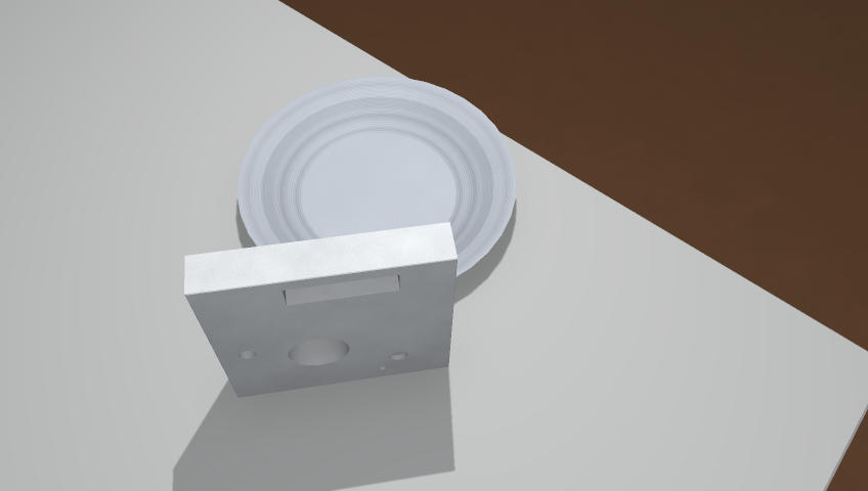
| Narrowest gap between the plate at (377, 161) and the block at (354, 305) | 0.023 m |
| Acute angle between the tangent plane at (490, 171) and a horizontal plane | 27° |
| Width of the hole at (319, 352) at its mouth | 0.037 m |
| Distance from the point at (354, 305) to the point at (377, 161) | 0.211 m |
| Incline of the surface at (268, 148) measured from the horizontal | 27° |
